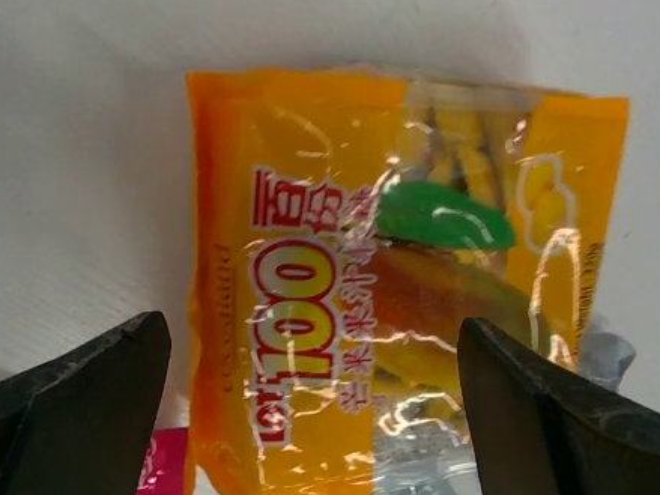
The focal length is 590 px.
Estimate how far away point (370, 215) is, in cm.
17.3
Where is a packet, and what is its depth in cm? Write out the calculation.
Pixel: (378, 211)
Edges: (408, 78), (410, 480)
Size in the image = √((410 − 408)² + (480 − 78)²) = 402 px
Actual size ≈ 13.0 cm
Depth = focal length × actual size ÷ size in the image = 590 × 13.0 ÷ 402 = 19.1 cm
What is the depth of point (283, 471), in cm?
17.7
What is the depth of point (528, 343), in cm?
21.1
